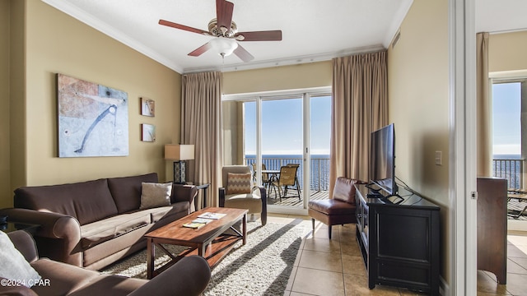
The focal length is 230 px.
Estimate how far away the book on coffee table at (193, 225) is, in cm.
238.7
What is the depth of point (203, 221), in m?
2.533
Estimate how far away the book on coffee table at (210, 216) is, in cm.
271.7
